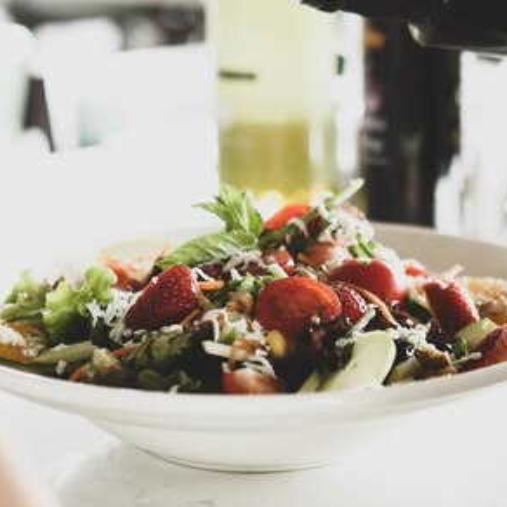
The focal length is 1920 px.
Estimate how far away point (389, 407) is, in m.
0.771
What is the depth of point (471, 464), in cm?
84.6
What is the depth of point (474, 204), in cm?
118.3
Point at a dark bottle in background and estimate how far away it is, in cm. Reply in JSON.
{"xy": [395, 54], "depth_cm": 113.6}
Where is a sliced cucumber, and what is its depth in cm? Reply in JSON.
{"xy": [363, 363], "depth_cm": 80.9}
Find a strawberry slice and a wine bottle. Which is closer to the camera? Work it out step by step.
Strawberry slice: pixel (164, 299), depth: about 84.7 cm
Wine bottle: pixel (261, 9), depth: about 119.6 cm
Depths: 84.7 < 119.6
Closer: strawberry slice
